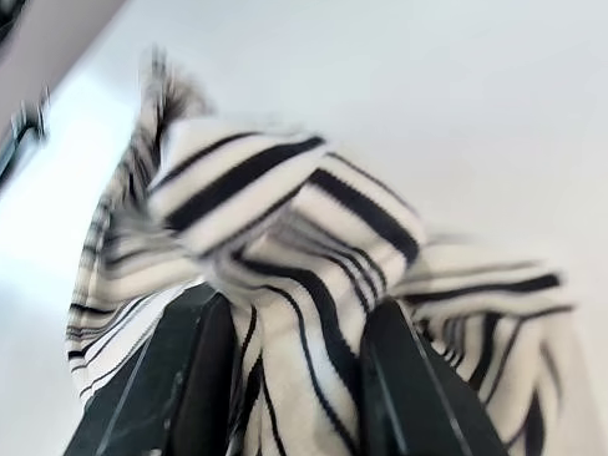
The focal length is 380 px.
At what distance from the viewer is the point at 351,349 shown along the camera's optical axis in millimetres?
67

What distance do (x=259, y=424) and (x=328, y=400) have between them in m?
0.01

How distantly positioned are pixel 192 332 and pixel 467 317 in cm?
6.1

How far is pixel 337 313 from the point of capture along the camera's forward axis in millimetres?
72

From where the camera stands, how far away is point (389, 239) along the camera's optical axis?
8.8 cm

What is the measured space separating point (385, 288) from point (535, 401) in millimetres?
40

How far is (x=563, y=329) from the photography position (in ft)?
0.28

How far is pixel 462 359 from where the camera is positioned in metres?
0.08

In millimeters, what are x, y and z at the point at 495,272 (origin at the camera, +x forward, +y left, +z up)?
(92, -46, -11)

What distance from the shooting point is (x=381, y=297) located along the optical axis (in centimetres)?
7.5

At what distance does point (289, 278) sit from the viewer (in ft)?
0.26

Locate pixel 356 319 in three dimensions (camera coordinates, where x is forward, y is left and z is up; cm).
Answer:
(7.0, -1.0, -1.7)

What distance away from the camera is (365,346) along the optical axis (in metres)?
0.06

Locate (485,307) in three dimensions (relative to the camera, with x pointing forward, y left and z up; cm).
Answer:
(8.7, -4.1, -1.8)

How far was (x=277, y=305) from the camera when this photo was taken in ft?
0.25

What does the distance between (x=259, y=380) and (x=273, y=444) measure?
0.45 inches
